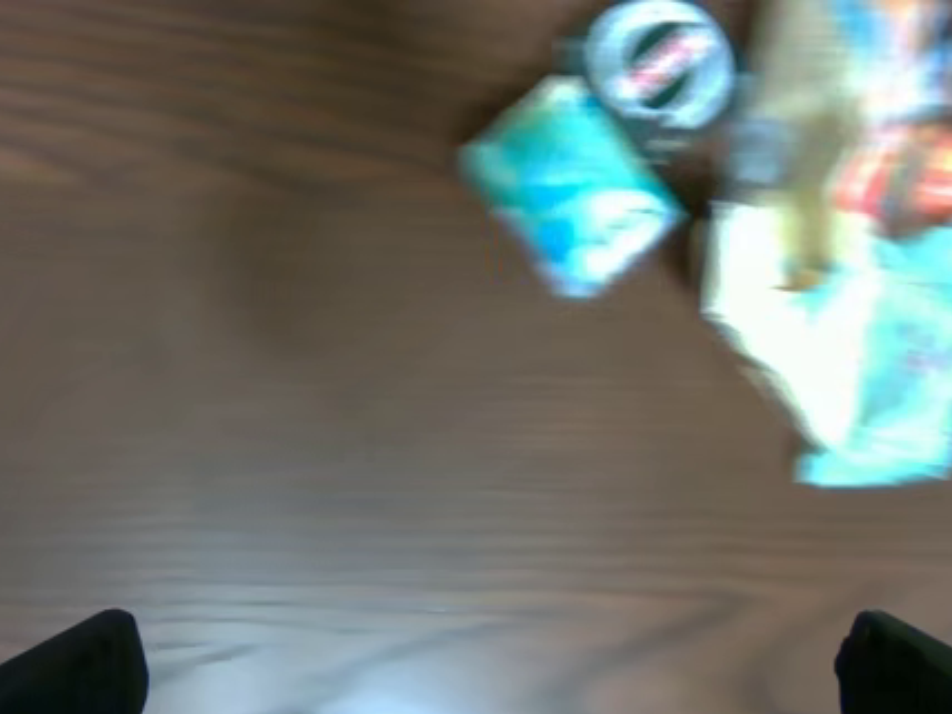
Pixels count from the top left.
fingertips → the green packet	0.22 m.
